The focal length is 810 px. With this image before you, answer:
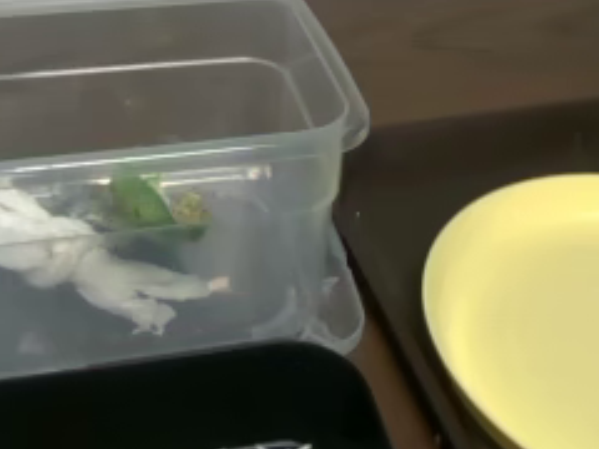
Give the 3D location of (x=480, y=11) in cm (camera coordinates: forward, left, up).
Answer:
(59.0, -13.1, 15.6)

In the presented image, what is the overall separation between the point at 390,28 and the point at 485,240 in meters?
0.25

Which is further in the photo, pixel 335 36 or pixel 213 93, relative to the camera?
pixel 335 36

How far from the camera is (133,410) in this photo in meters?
0.27

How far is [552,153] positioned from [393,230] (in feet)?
0.37

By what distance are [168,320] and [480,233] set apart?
146mm

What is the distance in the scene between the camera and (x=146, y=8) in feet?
1.13

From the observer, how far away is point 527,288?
35.0cm

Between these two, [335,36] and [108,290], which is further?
[335,36]

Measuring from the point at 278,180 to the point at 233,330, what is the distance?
7.3cm

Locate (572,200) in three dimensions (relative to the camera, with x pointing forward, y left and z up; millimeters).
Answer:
(382, -126, 11)

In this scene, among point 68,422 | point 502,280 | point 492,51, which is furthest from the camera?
point 492,51

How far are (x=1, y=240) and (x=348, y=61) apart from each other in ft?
1.04

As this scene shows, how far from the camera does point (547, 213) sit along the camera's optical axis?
0.38m

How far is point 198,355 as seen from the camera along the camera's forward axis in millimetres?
264

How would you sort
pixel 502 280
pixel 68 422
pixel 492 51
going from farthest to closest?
pixel 492 51
pixel 502 280
pixel 68 422

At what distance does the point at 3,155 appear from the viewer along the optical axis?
370mm

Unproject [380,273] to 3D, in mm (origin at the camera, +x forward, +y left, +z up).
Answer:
(355, -34, -21)

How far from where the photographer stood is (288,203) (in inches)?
10.84

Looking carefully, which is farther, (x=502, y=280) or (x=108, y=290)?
(x=502, y=280)

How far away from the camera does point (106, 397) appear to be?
26.4 centimetres

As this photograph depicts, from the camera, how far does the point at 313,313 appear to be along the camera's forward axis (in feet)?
1.07

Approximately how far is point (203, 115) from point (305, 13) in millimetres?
78
